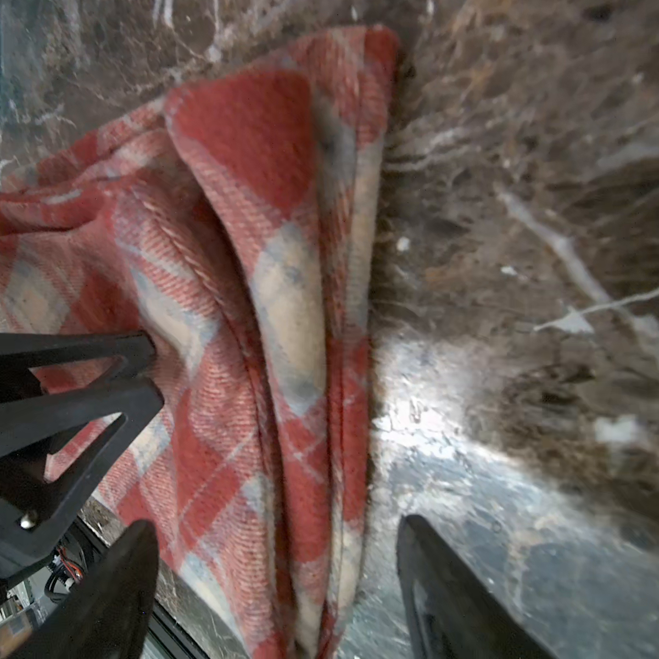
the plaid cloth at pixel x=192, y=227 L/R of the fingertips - Left
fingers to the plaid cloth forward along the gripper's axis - 2.3in
